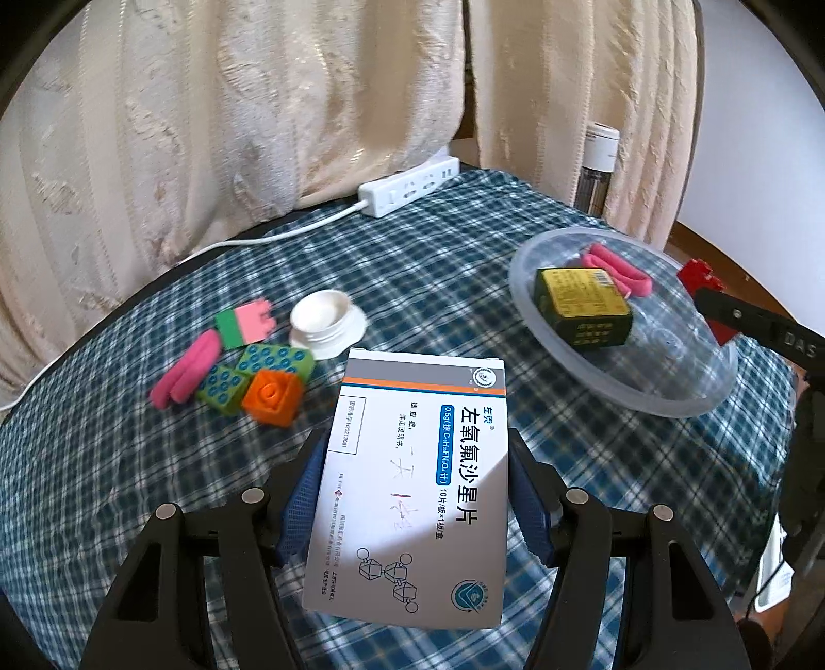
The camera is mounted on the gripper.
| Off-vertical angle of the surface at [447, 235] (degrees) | 90° |
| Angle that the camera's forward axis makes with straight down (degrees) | 44° |
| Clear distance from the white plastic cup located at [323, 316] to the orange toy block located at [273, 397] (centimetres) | 3.8 cm |
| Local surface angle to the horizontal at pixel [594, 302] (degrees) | 6° |
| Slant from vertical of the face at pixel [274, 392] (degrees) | 85° |
